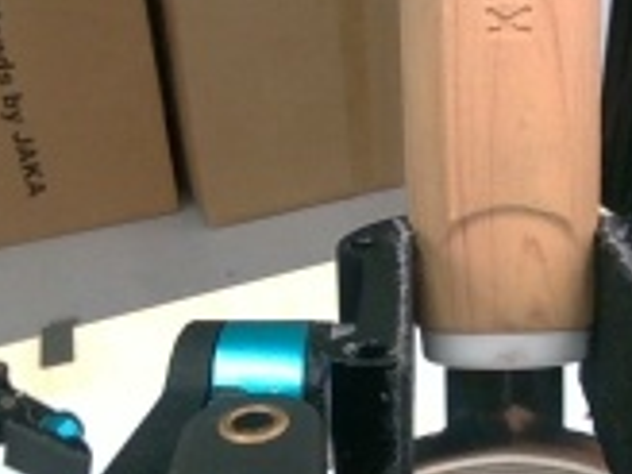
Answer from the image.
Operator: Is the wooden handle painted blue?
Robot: No, it's bare light wood.
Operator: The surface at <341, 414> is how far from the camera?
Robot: 75 mm
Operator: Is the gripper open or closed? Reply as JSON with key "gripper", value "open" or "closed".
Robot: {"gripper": "closed"}
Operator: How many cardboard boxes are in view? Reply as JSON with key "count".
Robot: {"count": 2}
